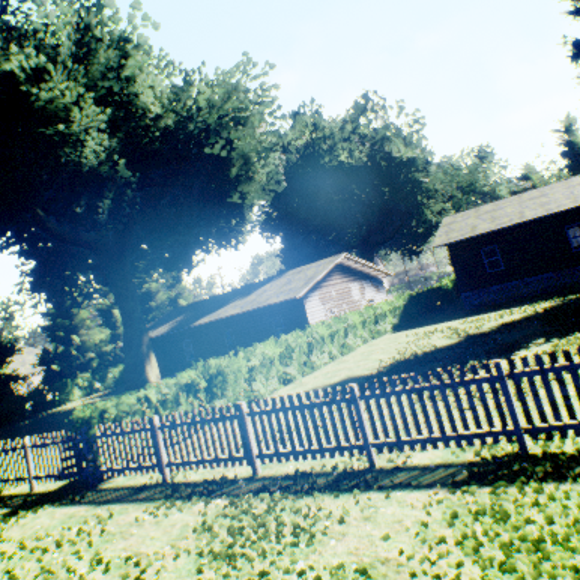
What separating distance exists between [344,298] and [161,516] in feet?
85.3

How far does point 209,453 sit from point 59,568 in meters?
3.28

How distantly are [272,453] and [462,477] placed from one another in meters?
3.78

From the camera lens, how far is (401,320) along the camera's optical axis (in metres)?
31.9

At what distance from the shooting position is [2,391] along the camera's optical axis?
1746 inches

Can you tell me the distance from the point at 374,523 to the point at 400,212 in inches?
1776

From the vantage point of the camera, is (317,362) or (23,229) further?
(23,229)

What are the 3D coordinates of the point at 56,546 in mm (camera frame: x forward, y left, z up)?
(9038, 4001, -4303)

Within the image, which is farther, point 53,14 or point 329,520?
point 53,14

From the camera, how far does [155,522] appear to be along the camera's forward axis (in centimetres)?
900

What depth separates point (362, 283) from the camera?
36.4 meters

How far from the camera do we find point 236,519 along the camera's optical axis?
8.05m

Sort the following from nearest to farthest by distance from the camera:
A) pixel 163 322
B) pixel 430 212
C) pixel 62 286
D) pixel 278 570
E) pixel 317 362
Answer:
pixel 278 570
pixel 317 362
pixel 62 286
pixel 163 322
pixel 430 212

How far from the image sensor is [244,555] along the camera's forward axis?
6836mm

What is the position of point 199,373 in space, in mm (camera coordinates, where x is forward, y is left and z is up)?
(16686, 3025, -2664)

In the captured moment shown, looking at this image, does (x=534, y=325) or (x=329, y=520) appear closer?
(x=329, y=520)

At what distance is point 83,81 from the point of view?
22252 mm

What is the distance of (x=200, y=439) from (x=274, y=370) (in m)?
8.46

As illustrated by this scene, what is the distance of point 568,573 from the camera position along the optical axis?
470cm

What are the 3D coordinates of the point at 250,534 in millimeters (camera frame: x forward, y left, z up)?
(7333, 551, -3363)

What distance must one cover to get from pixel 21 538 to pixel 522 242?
2886 cm

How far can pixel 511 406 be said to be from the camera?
746 centimetres

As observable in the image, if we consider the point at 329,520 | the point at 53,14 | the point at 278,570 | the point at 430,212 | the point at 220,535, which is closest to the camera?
the point at 278,570
